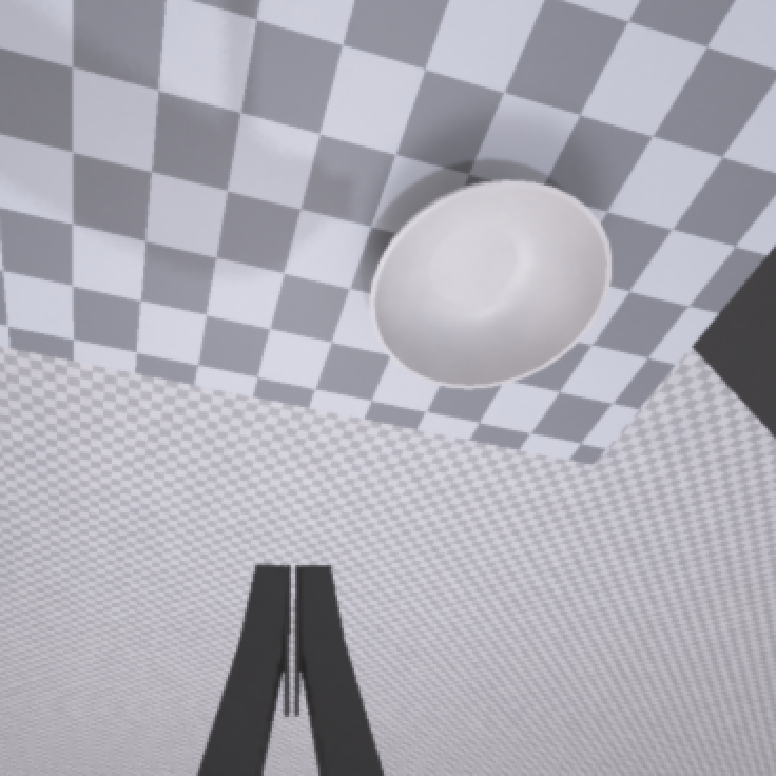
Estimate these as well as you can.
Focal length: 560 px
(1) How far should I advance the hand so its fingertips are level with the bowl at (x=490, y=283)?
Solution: 29.4 cm along the approach axis.
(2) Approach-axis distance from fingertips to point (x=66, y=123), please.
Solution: 30.5 cm.
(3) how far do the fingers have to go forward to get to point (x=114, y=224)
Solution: That'd be 30.4 cm.
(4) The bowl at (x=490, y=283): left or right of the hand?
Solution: The bowl at (x=490, y=283)? right.
